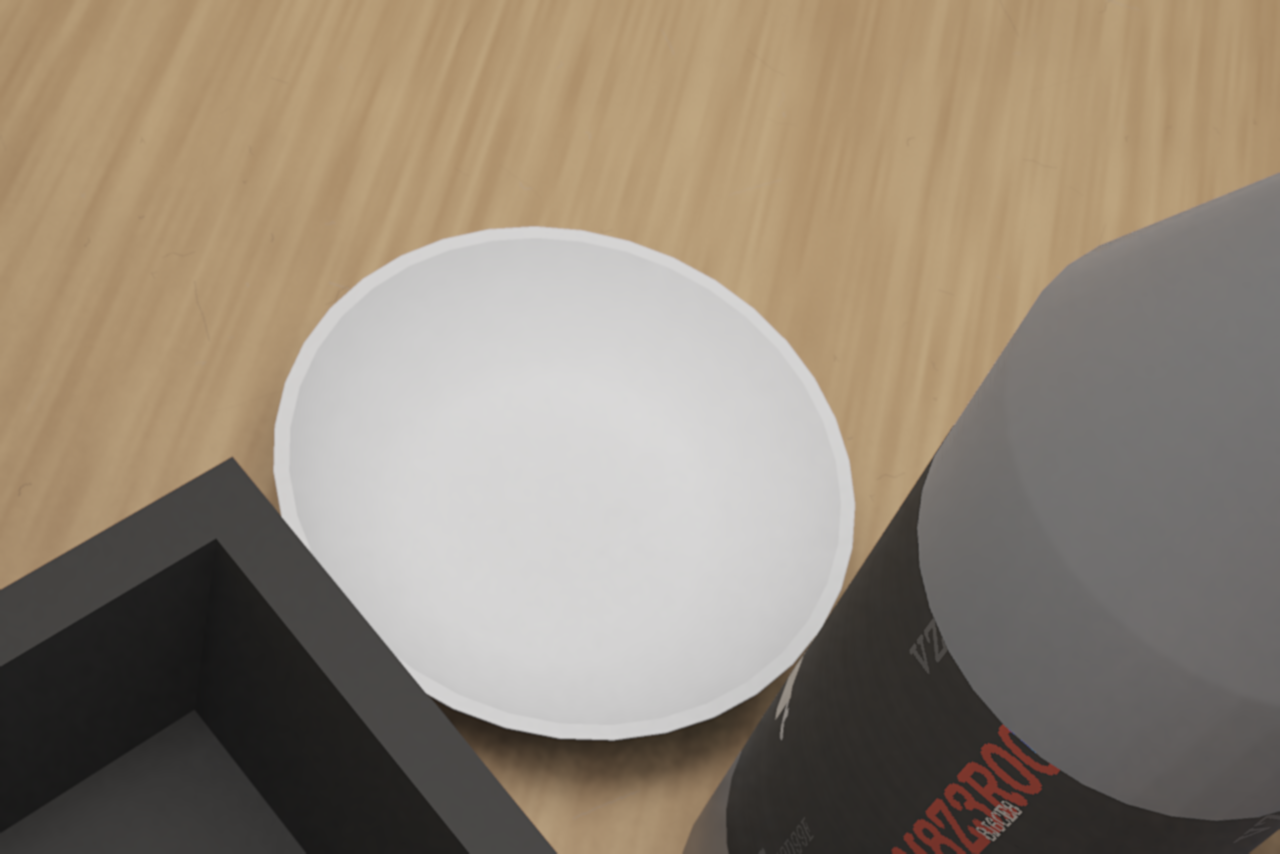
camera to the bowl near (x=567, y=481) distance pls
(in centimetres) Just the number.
48.2
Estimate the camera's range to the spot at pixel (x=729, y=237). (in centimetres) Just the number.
53.3
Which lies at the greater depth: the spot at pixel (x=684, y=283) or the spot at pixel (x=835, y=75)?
spot at pixel (x=835, y=75)
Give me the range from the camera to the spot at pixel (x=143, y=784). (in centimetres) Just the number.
42.5
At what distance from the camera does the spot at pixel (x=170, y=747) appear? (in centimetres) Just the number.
43.0
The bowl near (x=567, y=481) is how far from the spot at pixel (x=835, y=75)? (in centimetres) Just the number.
15.1
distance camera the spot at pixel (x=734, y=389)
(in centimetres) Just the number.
48.9
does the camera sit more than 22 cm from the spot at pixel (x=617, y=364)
Yep
